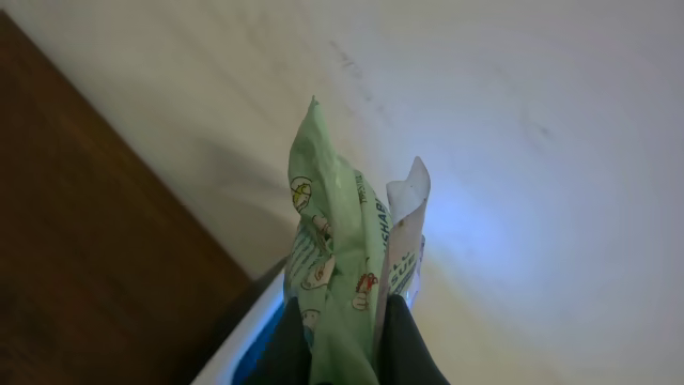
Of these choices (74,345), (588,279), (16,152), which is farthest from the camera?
(588,279)

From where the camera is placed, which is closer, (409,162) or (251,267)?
(409,162)

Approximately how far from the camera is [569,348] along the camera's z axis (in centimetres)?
20.9

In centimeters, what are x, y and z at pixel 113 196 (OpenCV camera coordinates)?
(-12.9, 0.3, 19.8)

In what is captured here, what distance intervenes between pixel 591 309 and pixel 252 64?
0.24 meters

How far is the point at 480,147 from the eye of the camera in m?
0.18

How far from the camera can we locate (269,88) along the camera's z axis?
200mm

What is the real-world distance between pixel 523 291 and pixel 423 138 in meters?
0.11

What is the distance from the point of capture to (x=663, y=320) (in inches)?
7.47

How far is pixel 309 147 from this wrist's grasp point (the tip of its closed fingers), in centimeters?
5.0

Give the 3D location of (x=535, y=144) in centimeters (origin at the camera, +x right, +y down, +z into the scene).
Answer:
(10.0, -2.4, 17.6)

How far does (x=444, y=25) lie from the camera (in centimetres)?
16.8

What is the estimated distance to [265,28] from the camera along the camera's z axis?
18.9cm

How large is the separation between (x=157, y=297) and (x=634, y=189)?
25.0 cm

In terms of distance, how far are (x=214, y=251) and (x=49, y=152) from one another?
105 millimetres

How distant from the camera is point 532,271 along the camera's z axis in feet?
0.65

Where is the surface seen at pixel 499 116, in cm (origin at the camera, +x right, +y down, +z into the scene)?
(8.1, -3.8, 17.5)

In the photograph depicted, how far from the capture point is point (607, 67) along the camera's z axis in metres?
0.16

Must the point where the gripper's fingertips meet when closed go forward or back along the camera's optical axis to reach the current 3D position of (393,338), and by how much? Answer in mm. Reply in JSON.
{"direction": "back", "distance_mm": 24}

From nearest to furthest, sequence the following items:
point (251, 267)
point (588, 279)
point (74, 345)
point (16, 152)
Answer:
point (74, 345) < point (16, 152) < point (588, 279) < point (251, 267)

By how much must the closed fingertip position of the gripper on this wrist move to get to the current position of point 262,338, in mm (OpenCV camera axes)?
(-29, 21, 37)

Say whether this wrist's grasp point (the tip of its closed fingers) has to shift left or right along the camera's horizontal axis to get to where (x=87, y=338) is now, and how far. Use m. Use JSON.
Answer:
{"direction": "left", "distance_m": 0.109}

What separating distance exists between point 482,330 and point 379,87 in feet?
0.54

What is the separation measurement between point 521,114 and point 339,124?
0.309 ft

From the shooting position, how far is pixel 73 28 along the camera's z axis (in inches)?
8.63

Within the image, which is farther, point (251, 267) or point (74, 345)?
point (251, 267)
